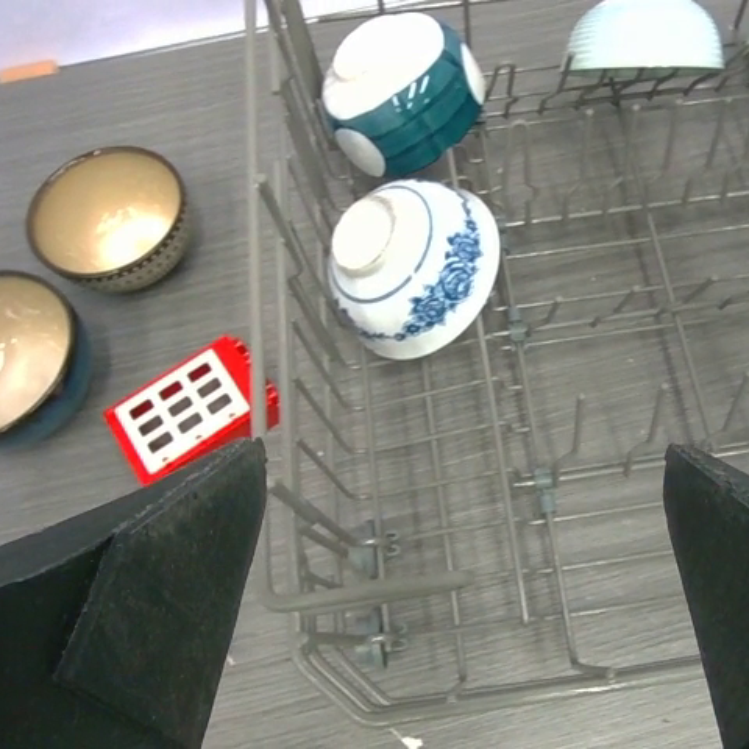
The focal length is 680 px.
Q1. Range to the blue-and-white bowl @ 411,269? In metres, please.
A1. Around 0.382 metres

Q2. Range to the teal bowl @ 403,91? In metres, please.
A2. Around 0.426 metres

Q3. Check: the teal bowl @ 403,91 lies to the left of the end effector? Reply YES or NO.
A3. YES

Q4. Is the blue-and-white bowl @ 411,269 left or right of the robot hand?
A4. Left

